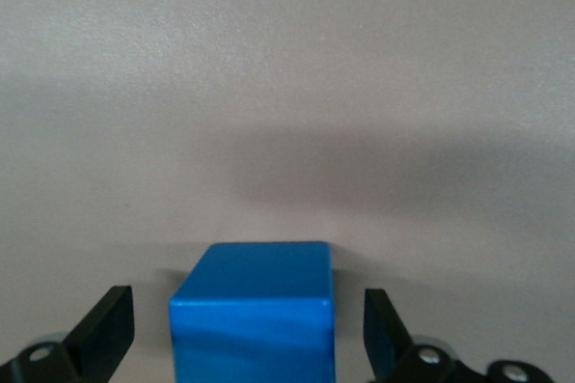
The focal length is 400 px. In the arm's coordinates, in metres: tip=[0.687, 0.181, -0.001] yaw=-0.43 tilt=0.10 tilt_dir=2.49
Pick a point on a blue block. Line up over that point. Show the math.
Blue block: pixel (253, 319)
Spot straight below the gripper: (253, 299)
Gap right in the image ~ 0.008 m
Gap up in the image ~ 0.016 m, after correcting for the viewing angle (in raw pixels, the point is below the landing spot)
Image right, in the arm's axes = (cos(yaw), sin(yaw)) = (cos(-0.43), sin(-0.43)) = (0.909, -0.417)
Image up, in the arm's axes = (-sin(yaw), cos(yaw)) = (0.417, 0.909)
Move = gap right * image right + gap up * image up = 0.008 * (0.909, -0.417) + 0.016 * (0.417, 0.909) = (0.014, 0.011) m
New position = tip + move = (0.687, 0.181) + (0.014, 0.011) = (0.701, 0.192) m
Distance to move = sqrt(0.014**2 + 0.011**2) = 0.018 m
Lined up to begin with (within 0.02 m)? 0.018 < 0.02, so yes
